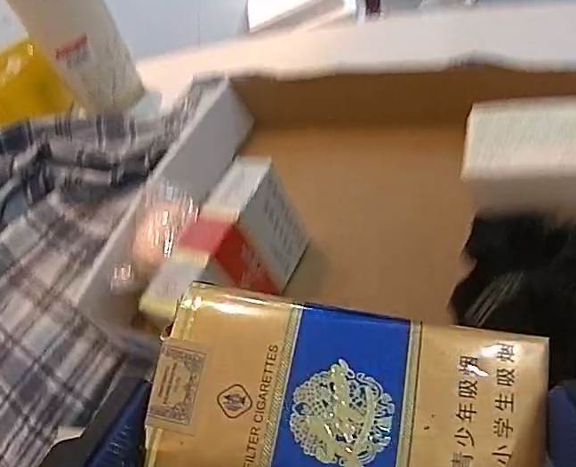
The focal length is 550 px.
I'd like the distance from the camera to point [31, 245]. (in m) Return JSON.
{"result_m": 0.393}
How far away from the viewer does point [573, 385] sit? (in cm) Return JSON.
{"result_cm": 9.8}
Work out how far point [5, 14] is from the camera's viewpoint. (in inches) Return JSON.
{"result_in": 32.0}
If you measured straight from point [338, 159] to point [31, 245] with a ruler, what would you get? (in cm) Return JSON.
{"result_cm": 24.6}
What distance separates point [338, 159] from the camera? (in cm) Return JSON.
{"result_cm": 32.1}
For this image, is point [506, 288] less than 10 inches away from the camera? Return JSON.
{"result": true}
